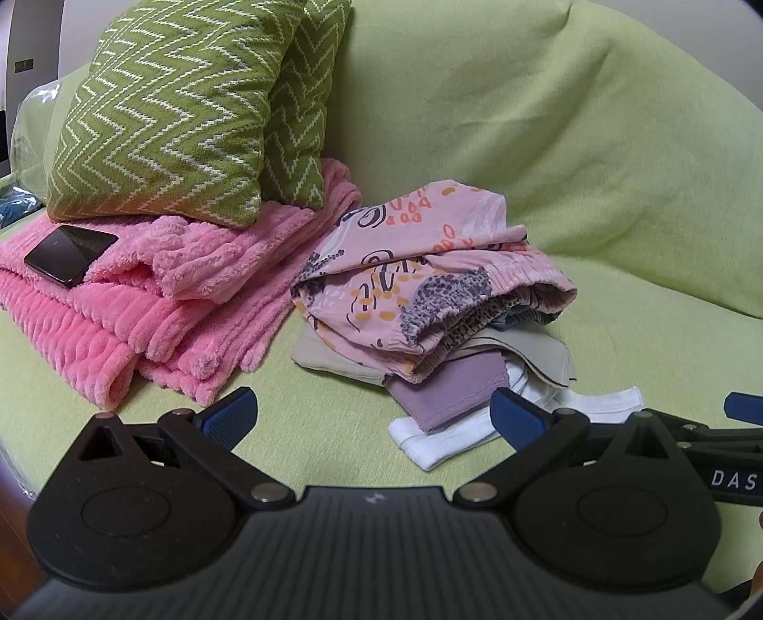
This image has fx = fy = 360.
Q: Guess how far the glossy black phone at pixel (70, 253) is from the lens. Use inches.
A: 9.4
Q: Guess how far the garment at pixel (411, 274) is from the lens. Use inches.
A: 10.6
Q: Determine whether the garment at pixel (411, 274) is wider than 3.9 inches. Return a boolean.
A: True
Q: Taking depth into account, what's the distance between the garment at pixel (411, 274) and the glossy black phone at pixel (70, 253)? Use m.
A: 0.311
